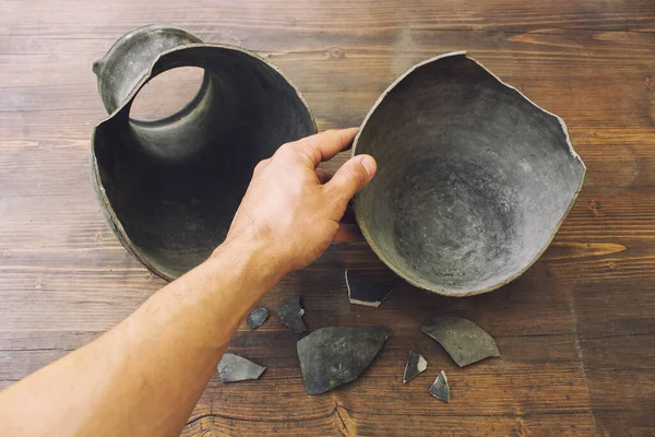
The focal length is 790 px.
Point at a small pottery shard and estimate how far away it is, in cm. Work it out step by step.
Location: (337, 355)
Opposite edges: (302, 373), (385, 331)
Apparent size = sqrt((385 - 302)^2 + (373 - 331)^2) = 93 px
Actual size ≈ 9.8 cm
Distance from the camera = focal length * actual size / apparent size = 790 * 9.8 / 93 = 83.2 cm
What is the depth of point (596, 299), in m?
0.87
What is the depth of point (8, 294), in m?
0.88
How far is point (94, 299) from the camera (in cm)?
87.8
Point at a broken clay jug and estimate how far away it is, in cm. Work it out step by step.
Location: (186, 145)
Opposite edges: (138, 257), (225, 45)
Apparent size = sqrt((225 - 138)^2 + (257 - 45)^2) = 229 px
Actual size ≈ 24.4 cm
Distance from the camera = focal length * actual size / apparent size = 790 * 24.4 / 229 = 84.2 cm
